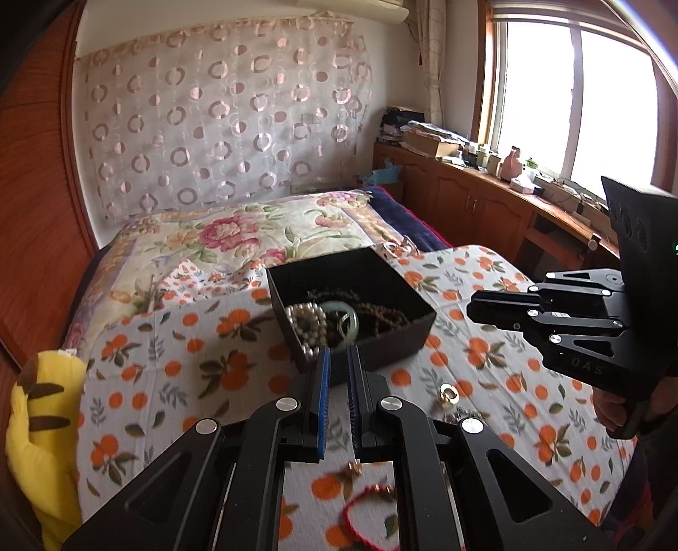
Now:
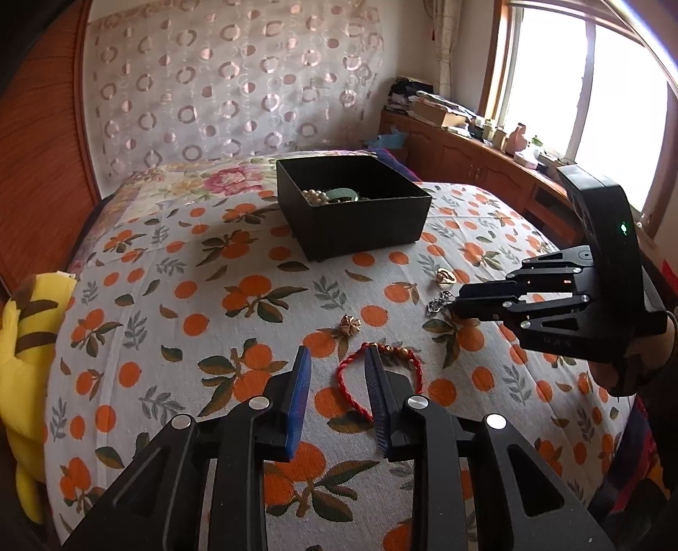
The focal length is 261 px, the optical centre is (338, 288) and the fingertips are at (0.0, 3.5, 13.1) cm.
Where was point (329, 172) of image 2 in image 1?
[323, 272]
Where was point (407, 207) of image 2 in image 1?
[410, 331]
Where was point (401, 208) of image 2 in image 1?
[404, 335]
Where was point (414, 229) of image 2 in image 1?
[417, 344]
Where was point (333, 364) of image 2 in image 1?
[340, 504]
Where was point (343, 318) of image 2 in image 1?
[347, 464]
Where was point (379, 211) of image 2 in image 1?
[381, 345]
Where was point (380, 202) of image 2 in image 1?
[382, 339]
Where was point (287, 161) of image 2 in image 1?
[277, 266]
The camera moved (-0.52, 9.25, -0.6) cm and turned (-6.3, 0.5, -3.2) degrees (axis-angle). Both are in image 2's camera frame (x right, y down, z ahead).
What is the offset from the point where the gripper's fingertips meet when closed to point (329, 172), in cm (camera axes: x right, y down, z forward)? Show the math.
Same point in image 1: (323, 272)
Lens distortion: too large to triangulate
Depth ~ 30.2 cm
Right of the camera ~ -1.1 cm
Down from the camera ~ -14.5 cm
From the fingertips = (right, down, depth) - fingertips = (-1.1, -14.5, 30.2) - (0.0, 3.5, 13.1) = (-1.1, -18.0, 17.1) cm
Would the fingertips close on that exact spot? no
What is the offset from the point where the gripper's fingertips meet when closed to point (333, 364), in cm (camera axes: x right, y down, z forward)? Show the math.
Same point in image 1: (340, 504)
Lens distortion: too large to triangulate
Depth ~ 16.5 cm
Right of the camera = (x - centre x) * depth / focal length = (333 - 338) * 16.5 / 261 = -0.3 cm
Down from the camera = (y - centre y) * depth / focal length = (364 - 288) * 16.5 / 261 = 4.8 cm
From the fingertips = (right, down, depth) - fingertips = (-0.3, 4.8, 16.5) - (0.0, 3.5, 13.1) = (-0.3, 1.3, 3.4) cm
Would the fingertips close on that exact spot? no
